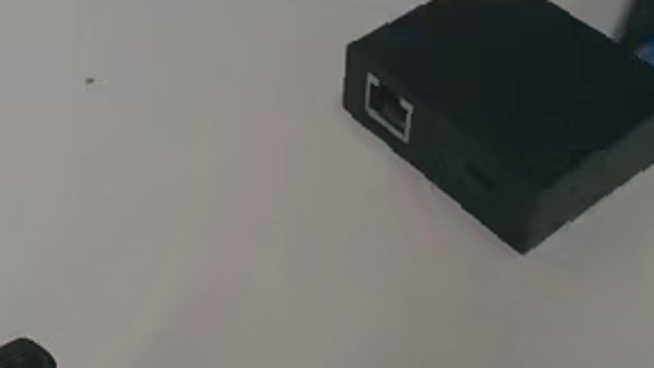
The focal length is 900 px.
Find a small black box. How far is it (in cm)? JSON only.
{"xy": [514, 103], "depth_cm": 18.5}
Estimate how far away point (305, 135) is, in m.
0.208
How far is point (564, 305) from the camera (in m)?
0.176
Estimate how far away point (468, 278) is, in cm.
18.1
